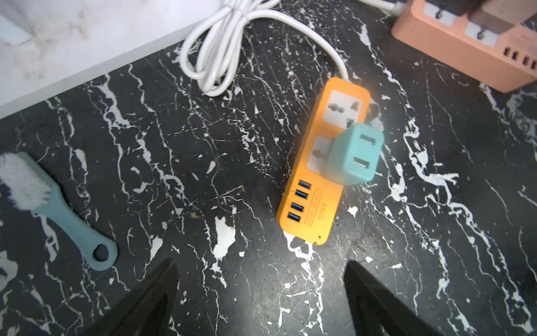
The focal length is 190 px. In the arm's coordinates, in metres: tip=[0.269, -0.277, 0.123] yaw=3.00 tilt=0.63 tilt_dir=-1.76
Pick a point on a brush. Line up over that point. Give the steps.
Brush: pixel (52, 209)
Spot straight below the gripper: (259, 231)
Gap right in the image: about -0.220 m
Gap up in the image: about 0.023 m
Image right, in the arm's axes = (cos(yaw), sin(yaw)) = (cos(3.00), sin(3.00)) = (-0.990, 0.141)
Image up, in the arm's axes = (-sin(yaw), cos(yaw)) = (-0.141, -0.990)
Move = gap right * image right + gap up * image up = -0.220 * (-0.990, 0.141) + 0.023 * (-0.141, -0.990) = (0.215, -0.054) m
Goal = tip + move = (0.269, -0.277) + (0.215, -0.054) = (0.484, -0.331) m
Distance to move = sqrt(0.215^2 + (-0.054)^2) = 0.222 m
Lined up before moving (within 0.02 m)? 0.222 >= 0.02, so no
